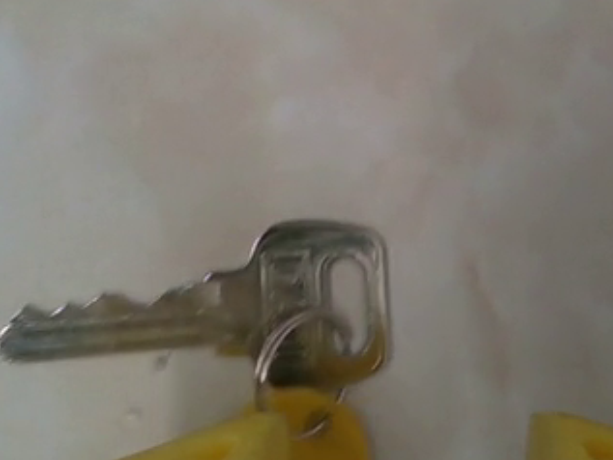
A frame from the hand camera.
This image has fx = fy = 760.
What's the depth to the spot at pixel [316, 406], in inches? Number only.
4.5

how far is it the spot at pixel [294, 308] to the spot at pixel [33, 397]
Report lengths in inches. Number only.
1.4

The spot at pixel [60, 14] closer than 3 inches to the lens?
No.

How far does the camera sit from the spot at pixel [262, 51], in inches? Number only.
4.3

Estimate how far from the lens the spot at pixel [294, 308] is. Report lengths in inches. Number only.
4.5

